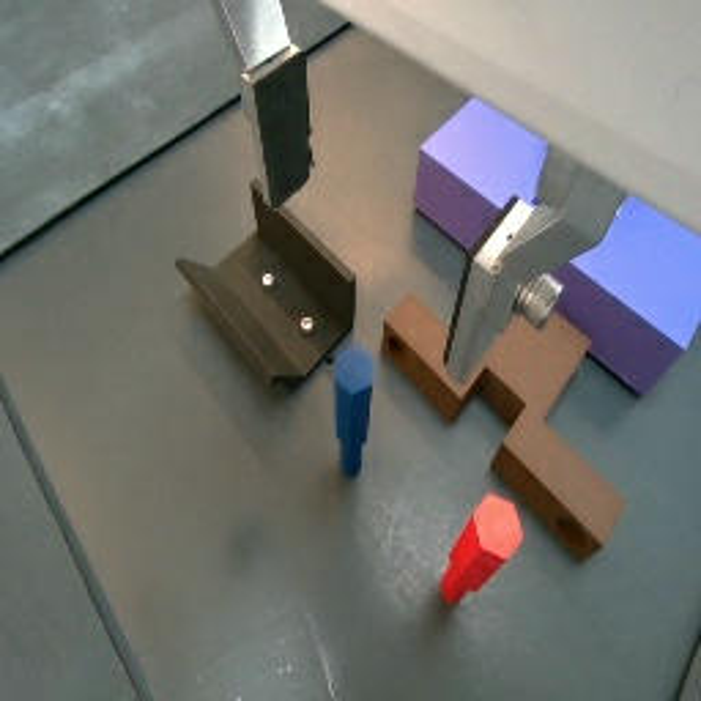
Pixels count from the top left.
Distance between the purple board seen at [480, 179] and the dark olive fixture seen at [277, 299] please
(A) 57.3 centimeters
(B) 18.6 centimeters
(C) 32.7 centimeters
B
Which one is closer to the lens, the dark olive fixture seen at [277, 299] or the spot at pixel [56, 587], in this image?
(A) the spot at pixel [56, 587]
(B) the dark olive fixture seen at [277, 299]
A
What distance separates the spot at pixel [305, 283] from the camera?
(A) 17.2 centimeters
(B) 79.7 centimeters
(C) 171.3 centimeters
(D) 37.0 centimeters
D
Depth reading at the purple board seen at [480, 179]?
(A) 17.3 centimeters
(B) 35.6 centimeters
B
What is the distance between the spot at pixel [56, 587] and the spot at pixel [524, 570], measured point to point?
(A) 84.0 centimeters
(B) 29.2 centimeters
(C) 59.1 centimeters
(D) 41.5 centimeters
B
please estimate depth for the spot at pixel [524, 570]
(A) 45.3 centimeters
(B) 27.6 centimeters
B
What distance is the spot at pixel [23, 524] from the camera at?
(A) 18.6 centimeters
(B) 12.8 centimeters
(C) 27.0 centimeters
C
